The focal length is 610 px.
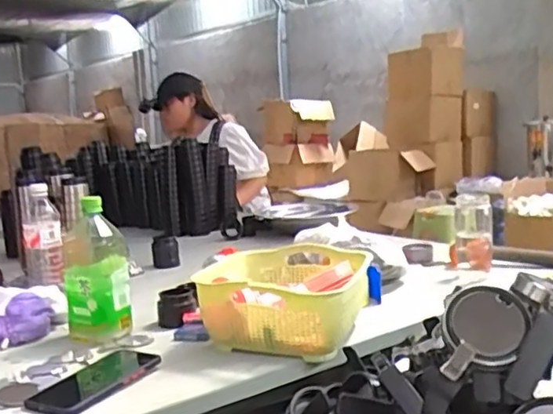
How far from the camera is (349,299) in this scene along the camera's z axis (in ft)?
2.563

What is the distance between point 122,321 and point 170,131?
190.6 cm

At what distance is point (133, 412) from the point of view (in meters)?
0.677

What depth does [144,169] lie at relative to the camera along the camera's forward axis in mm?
2070

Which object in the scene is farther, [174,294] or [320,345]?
[174,294]

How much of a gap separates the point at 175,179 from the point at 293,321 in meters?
1.235

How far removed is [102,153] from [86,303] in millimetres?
1309

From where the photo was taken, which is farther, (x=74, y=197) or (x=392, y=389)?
(x=74, y=197)

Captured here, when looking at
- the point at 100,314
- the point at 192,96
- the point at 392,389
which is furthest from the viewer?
the point at 192,96

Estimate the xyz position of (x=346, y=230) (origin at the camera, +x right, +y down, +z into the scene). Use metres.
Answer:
(0.122, 0.041, 1.077)

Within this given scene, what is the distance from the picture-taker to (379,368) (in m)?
0.625

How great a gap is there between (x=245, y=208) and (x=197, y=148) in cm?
34.9

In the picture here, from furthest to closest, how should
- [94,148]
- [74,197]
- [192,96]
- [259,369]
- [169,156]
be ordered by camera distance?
[192,96], [94,148], [169,156], [74,197], [259,369]

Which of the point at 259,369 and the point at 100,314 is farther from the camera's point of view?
the point at 100,314

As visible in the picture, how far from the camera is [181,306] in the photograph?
949mm

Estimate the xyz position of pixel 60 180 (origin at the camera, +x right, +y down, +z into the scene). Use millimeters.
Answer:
(-468, -57, 1333)

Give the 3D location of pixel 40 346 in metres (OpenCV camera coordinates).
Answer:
(-0.350, 0.208, 0.915)

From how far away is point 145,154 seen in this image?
2078 millimetres

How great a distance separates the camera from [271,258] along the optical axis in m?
1.014

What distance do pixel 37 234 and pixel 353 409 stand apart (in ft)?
2.684

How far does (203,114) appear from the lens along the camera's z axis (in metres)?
2.559

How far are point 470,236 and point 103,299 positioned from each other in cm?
67.4

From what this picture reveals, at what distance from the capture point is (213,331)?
819mm
